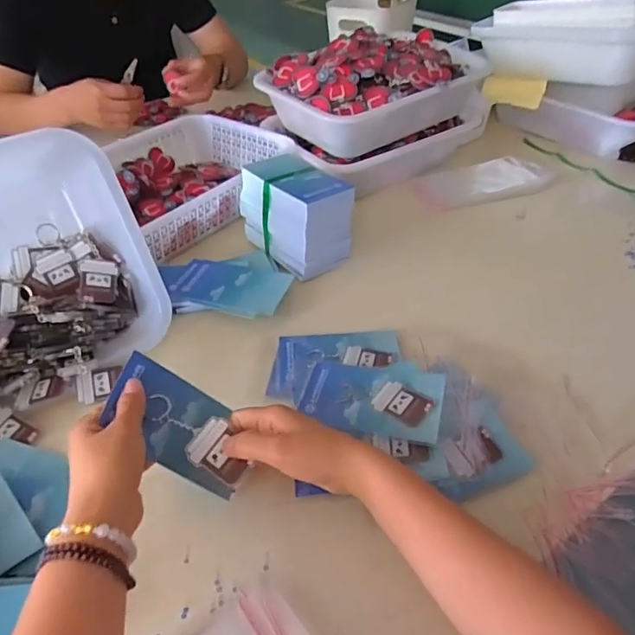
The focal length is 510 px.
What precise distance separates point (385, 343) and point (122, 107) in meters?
0.73

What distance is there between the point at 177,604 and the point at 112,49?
1267 mm

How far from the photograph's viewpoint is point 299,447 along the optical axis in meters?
0.38

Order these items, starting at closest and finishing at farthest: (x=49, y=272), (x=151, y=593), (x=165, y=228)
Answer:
(x=151, y=593)
(x=49, y=272)
(x=165, y=228)

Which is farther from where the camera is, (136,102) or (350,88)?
(136,102)

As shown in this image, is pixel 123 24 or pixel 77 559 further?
pixel 123 24

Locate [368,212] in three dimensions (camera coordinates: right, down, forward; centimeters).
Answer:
(7.5, -15.6, 75.1)

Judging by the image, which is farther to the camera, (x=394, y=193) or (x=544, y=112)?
(x=544, y=112)

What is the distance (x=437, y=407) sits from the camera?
0.47 m

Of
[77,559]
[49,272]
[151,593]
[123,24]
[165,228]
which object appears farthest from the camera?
[123,24]

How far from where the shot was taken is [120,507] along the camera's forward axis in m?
0.33

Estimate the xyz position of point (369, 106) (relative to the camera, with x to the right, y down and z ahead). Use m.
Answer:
(0.077, -0.310, 0.744)

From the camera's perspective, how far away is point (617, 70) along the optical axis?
0.84 meters

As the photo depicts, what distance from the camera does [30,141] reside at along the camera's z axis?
1.685ft

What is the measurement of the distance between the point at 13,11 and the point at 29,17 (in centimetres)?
3.2

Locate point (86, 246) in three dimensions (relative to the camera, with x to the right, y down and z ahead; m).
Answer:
(-0.264, -0.082, 0.579)

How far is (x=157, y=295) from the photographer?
581 mm

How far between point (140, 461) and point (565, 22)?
0.99 m

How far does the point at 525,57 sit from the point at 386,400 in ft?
2.59

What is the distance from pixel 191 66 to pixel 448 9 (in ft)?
2.76

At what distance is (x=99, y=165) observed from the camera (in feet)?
1.73

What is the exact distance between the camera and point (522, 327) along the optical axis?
62.3 centimetres

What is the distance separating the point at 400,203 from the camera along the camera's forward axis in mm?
766
